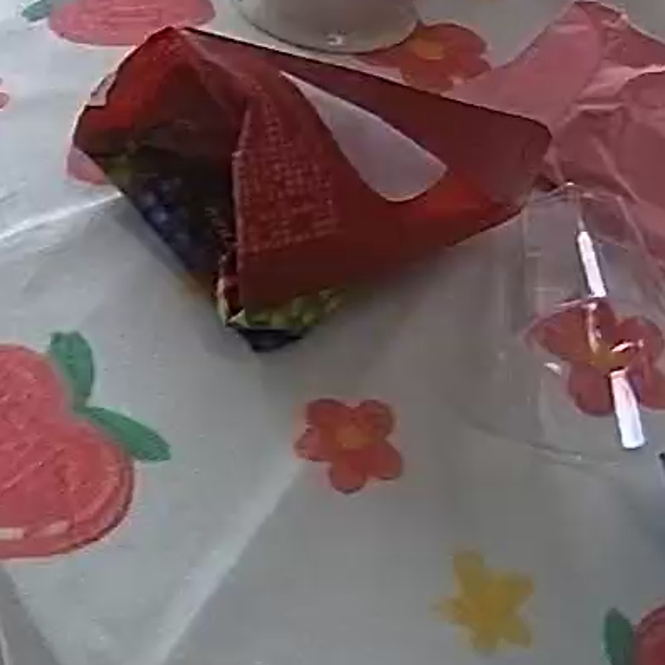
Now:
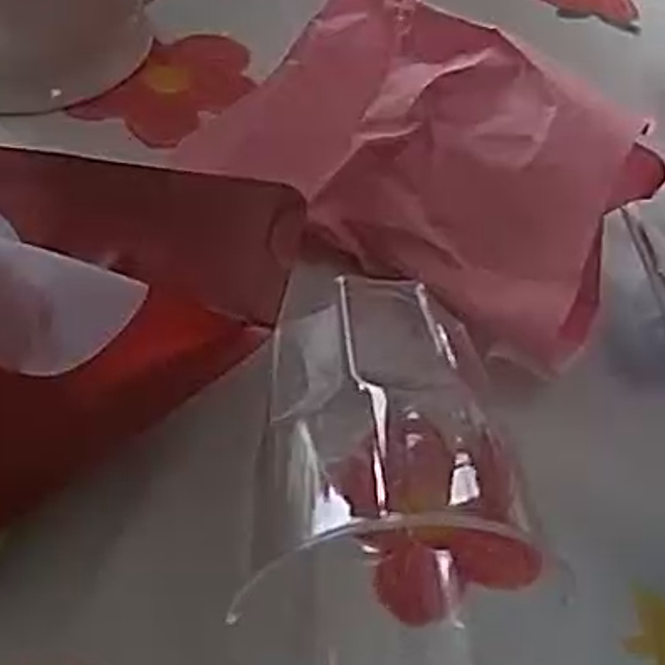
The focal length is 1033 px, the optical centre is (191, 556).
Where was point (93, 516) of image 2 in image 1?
[384, 310]
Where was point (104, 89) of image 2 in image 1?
[383, 46]
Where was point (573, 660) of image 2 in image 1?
out of view
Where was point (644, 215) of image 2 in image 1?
out of view
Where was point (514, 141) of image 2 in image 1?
out of view
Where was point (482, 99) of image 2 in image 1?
out of view
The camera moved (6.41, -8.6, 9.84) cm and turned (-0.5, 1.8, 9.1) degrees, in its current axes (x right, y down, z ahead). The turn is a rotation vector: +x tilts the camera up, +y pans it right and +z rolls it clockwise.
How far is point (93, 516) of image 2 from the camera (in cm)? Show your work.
Match in image 1: (384, 310)
Lens distortion: too large to triangulate
Depth ≈ 24.3 cm
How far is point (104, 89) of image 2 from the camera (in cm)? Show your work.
Match in image 1: (383, 46)
Lens distortion: too large to triangulate
Depth ≈ 31.5 cm
